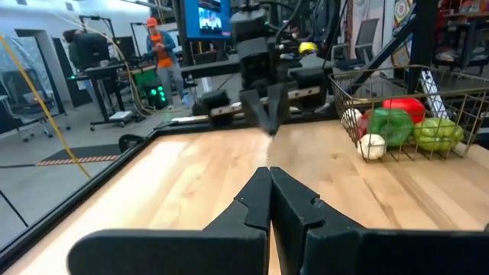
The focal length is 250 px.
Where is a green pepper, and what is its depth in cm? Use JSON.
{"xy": [391, 124], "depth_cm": 45.5}
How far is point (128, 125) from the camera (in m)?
4.387
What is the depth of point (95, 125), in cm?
460.8
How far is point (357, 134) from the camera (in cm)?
50.4
